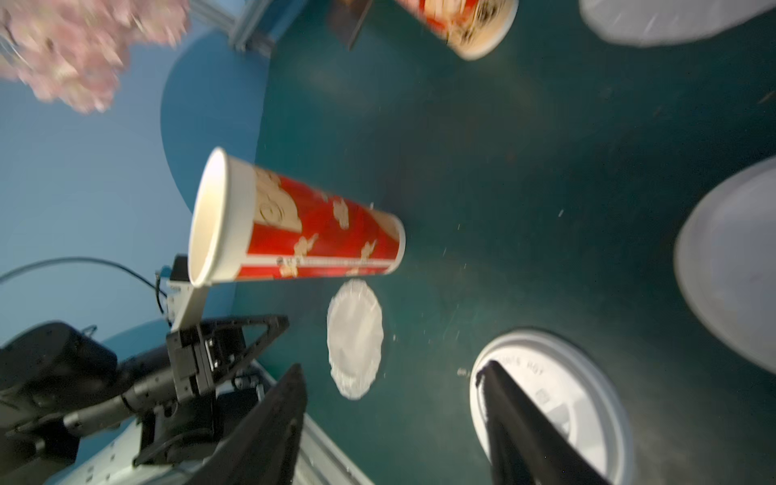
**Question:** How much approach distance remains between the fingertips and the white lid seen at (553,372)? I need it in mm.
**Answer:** It's 48 mm.

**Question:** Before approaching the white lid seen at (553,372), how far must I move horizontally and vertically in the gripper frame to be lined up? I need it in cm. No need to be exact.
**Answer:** Move the gripper 10 cm right and 5 cm down.

